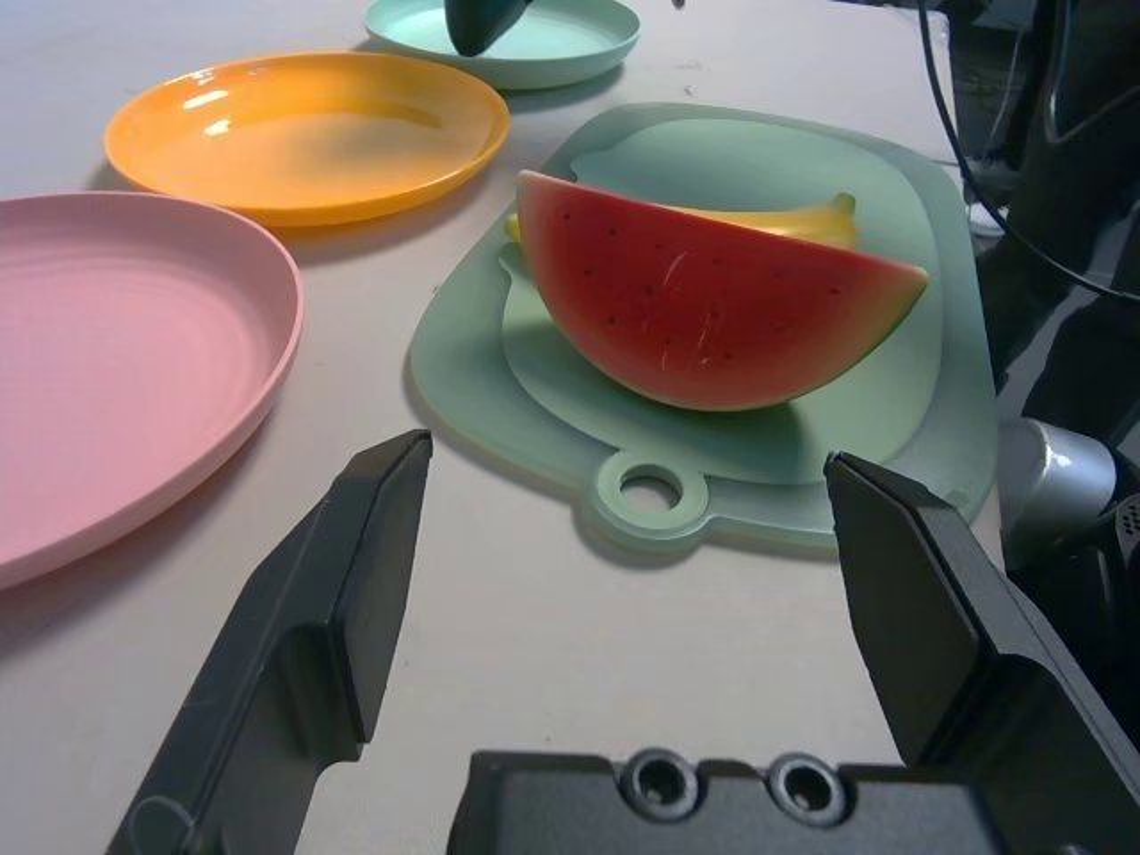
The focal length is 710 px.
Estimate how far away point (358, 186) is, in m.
0.37
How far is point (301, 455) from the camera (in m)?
0.24
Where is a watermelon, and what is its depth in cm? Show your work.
Location: (702, 312)
Edge pixels: (531, 271), (869, 354)
Size in the image = √((869 − 531)² + (354 − 271)²) = 348 px
Actual size ≈ 11.6 cm
Distance from the camera = focal length × actual size ÷ size in the image = 710 × 11.6 ÷ 348 = 23.7 cm
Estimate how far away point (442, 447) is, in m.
0.24
